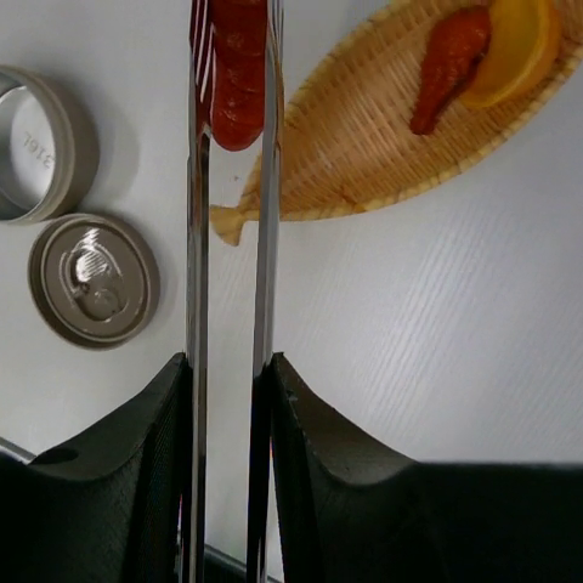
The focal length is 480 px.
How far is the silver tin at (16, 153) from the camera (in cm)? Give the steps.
Physical size ≈ 11.4 cm
Opposite edges: (16, 68), (16, 222)
Size in the image = 222 - 68 = 154 px
Depth = focal length × physical size / size in the image = 480 × 11.4 / 154 = 35.5 cm
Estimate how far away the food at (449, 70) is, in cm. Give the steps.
Physical size ≈ 3.0 cm
Opposite edges: (425, 58), (471, 81)
Size in the image = √((471 - 425)² + (81 - 58)²) = 51 px
Depth = focal length × physical size / size in the image = 480 × 3.0 / 51 = 28.2 cm
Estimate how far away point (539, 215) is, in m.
0.31
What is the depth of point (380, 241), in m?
0.34
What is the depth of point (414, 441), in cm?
36.9
